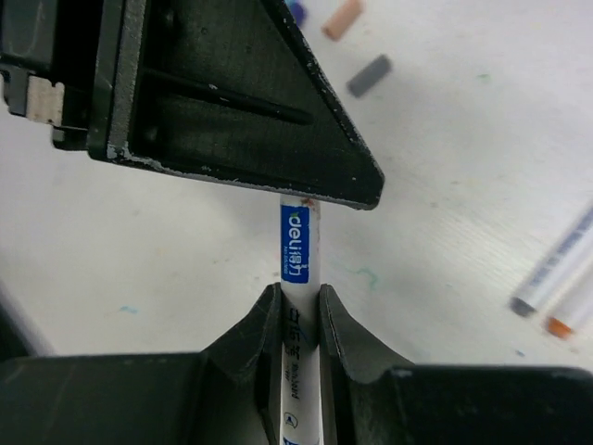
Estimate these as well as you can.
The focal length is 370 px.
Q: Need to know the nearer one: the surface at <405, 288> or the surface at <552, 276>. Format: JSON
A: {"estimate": "surface at <552, 276>"}
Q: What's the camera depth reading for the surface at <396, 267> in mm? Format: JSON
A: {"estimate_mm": 235}
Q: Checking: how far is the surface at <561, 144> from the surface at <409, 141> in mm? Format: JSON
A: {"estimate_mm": 88}
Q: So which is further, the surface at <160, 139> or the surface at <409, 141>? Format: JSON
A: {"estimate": "surface at <409, 141>"}
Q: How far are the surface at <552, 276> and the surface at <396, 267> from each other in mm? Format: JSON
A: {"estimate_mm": 86}
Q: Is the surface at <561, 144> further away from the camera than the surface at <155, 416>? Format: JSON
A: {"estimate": true}
